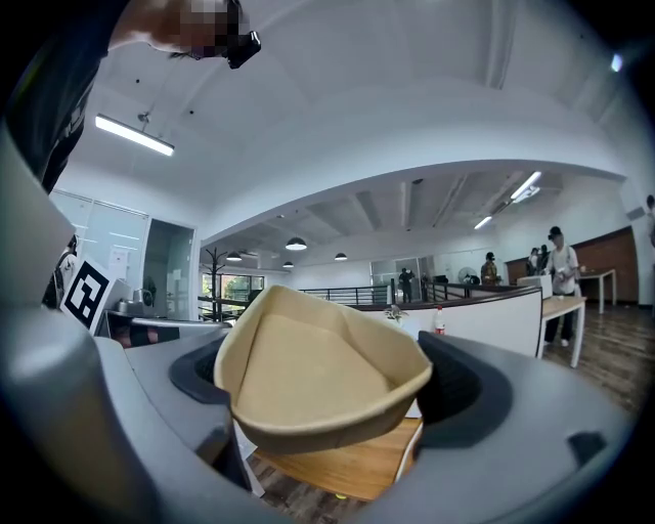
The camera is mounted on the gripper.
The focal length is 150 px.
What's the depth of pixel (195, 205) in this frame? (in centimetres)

248.4 centimetres

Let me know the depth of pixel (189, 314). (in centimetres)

221.7 centimetres

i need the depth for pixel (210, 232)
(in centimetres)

253.2 centimetres

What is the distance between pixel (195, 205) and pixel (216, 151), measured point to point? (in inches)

45.0 inches

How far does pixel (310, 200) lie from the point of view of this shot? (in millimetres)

1673 millimetres

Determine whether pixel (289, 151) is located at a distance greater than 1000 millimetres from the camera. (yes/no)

Yes

